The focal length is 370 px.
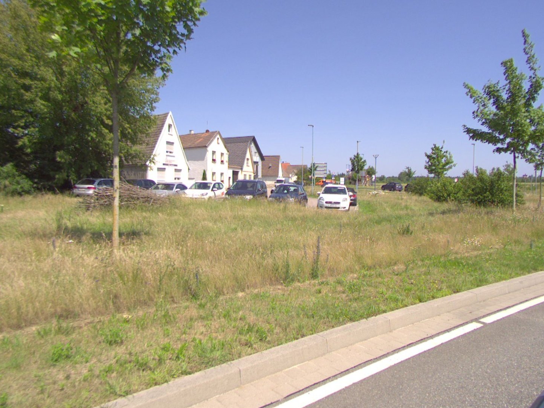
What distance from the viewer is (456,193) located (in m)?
26.5

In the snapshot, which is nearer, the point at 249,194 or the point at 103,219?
the point at 103,219

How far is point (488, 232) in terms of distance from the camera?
35.0 ft

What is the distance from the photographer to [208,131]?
52648 millimetres

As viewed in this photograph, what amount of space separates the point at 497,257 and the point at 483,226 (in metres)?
3.82

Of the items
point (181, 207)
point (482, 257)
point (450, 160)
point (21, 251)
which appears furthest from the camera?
point (450, 160)

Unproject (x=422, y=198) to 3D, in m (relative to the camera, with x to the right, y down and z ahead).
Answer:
(12.21, -0.46, 30.73)

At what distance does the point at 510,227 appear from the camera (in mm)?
11854

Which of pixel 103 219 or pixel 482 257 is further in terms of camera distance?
pixel 103 219

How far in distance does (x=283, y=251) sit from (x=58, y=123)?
21.4m

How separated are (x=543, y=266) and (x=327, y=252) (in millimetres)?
4055

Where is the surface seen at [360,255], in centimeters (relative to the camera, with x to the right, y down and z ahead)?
(169, 95, 719)

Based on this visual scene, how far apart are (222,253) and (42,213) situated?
8.21m

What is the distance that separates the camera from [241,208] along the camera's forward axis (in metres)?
14.6

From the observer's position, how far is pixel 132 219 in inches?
449

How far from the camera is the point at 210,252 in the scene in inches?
268

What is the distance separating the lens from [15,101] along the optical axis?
20.1 meters

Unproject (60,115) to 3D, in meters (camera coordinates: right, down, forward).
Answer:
(-13.19, -5.30, 22.93)

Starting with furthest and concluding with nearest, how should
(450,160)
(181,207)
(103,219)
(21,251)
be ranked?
1. (450,160)
2. (181,207)
3. (103,219)
4. (21,251)

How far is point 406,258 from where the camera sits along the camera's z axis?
7383 millimetres

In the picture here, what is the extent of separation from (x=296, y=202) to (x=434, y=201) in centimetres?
1153

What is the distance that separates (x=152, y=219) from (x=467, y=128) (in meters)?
13.5
